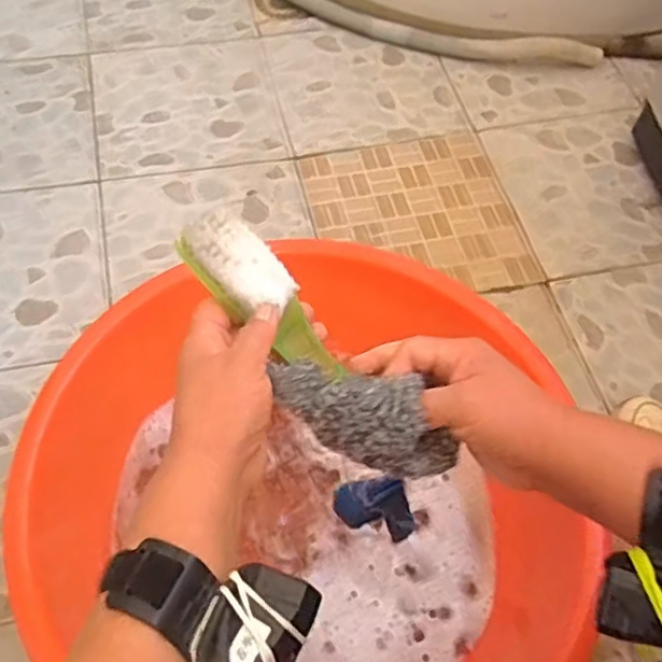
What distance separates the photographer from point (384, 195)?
40.23 inches

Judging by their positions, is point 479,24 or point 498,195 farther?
point 479,24

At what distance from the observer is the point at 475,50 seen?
1.193 m

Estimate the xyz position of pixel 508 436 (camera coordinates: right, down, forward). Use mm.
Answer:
(94, 56, 375)

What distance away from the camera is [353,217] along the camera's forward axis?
996 mm

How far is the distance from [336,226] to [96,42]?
55.0 cm

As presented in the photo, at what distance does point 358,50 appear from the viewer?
1.188 metres

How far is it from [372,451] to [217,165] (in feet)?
2.412

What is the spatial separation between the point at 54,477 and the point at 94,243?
1.366 feet

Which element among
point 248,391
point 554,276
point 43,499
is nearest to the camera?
point 248,391

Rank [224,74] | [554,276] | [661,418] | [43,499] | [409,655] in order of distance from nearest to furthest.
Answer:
[43,499], [409,655], [661,418], [554,276], [224,74]

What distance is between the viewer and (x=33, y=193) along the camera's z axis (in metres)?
0.954

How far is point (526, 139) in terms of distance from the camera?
1078 millimetres

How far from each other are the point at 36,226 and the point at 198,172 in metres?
0.242

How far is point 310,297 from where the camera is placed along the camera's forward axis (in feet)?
2.595

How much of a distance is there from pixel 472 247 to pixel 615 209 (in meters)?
0.228

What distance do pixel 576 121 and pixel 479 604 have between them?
770 mm

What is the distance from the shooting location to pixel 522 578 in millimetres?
748

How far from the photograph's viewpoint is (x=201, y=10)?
1.224m

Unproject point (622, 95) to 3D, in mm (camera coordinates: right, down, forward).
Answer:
(485, -395, 1175)

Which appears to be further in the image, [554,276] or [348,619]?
[554,276]

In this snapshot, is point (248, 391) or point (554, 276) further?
point (554, 276)

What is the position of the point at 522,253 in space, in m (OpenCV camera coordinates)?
(0.269, -0.110, 0.991)
